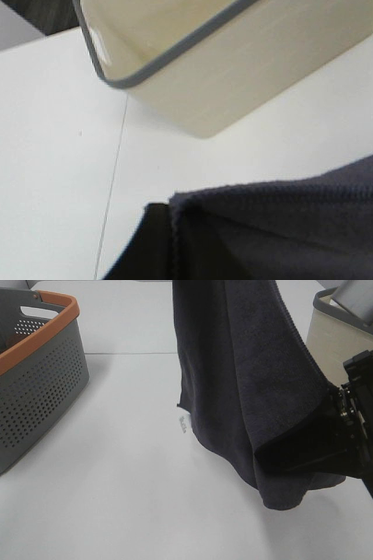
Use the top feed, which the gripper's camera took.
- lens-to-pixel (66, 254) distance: 0.680 metres
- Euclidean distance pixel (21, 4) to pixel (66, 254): 2.042 metres
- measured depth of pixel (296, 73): 0.565 metres
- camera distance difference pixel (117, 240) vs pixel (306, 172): 0.094 metres
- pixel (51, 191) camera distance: 0.738 metres
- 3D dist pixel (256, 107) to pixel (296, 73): 0.069 metres
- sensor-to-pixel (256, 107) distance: 0.601 metres
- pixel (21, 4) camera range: 2.376 metres
